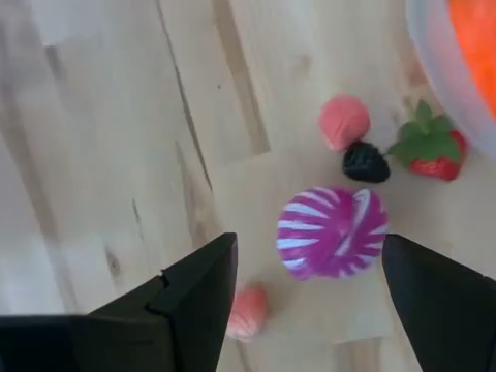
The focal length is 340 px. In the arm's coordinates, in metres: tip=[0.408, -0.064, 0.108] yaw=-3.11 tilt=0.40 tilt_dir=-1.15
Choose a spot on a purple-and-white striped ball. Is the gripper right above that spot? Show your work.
Purple-and-white striped ball: pixel (332, 233)
Where the gripper would land: (319, 230)
Offset right in the picture ≈ 0.006 m
Offset up in the picture ≈ -0.001 m
Picture right, in the arm's axes = (cos(yaw), sin(yaw)) = (cos(-3.11), sin(-3.11)) = (-1.000, -0.032)
Picture up, in the arm's axes = (-sin(yaw), cos(yaw)) = (0.032, -1.000)
Move = offset right · picture right + offset up · picture up = 0.006 · (-1.000, -0.032) + (-0.001) · (0.032, -1.000) = (-0.006, 0.001) m
Goal = tip + move = (0.408, -0.064) + (-0.006, 0.001) = (0.402, -0.063) m
Distance to move = √((-0.006)² + 0.001²) = 0.006 m
Lined up (within 0.02 m)? 0.006 < 0.02, so yes
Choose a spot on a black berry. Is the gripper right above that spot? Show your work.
Black berry: pixel (365, 161)
Where the gripper would land: (319, 230)
Offset right in the picture ≈ 0.024 m
Offset up in the picture ≈ 0.035 m
Picture right, in the arm's axes = (cos(yaw), sin(yaw)) = (cos(-3.11), sin(-3.11)) = (-1.000, -0.032)
Picture up, in the arm's axes = (-sin(yaw), cos(yaw)) = (0.032, -1.000)
Move = offset right · picture right + offset up · picture up = 0.024 · (-1.000, -0.032) + 0.035 · (0.032, -1.000) = (-0.023, -0.036) m
Goal = tip + move = (0.408, -0.064) + (-0.023, -0.036) = (0.385, -0.100) m
Distance to move = √((-0.023)² + (-0.036)²) = 0.043 m
Lined up (within 0.02 m)? 0.043 ≥ 0.02, so no
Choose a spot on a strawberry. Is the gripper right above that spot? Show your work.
Strawberry: pixel (433, 153)
Where the gripper would land: (319, 230)
Offset right in the picture ≈ 0.056 m
Offset up in the picture ≈ 0.037 m
Picture right, in the arm's axes = (cos(yaw), sin(yaw)) = (cos(-3.11), sin(-3.11)) = (-1.000, -0.032)
Picture up, in the arm's axes = (-sin(yaw), cos(yaw)) = (0.032, -1.000)
Move = offset right · picture right + offset up · picture up = 0.056 · (-1.000, -0.032) + 0.037 · (0.032, -1.000) = (-0.055, -0.039) m
Goal = tip + move = (0.408, -0.064) + (-0.055, -0.039) = (0.353, -0.103) m
Distance to move = √((-0.055)² + (-0.039)²) = 0.067 m
Lined up (within 0.02 m)? 0.067 ≥ 0.02, so no
